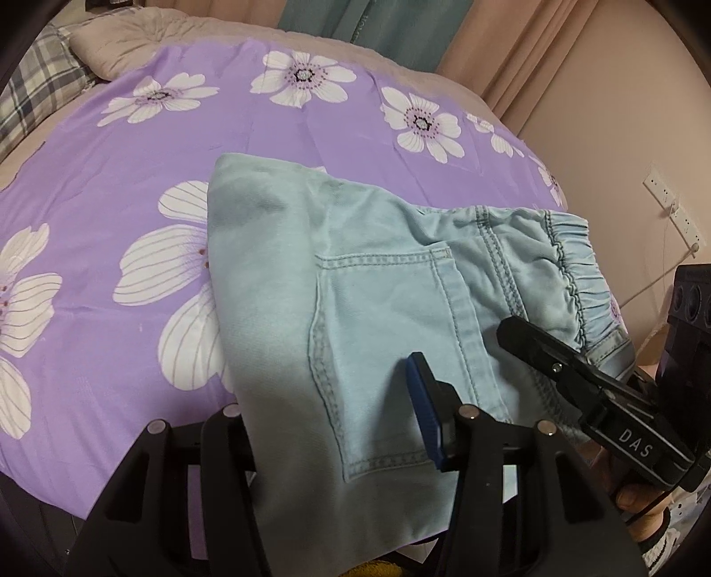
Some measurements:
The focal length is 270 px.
more distant of the spot at (413, 439) / the spot at (185, 92): spot at (185, 92)
the spot at (246, 161) z distance from camera (inches): 4.9
farthest of the spot at (257, 119) and the spot at (511, 92): spot at (511, 92)
true distance the spot at (511, 92) to the spot at (413, 439) (inches): 69.7
the spot at (239, 222) camera range (inches): 4.3
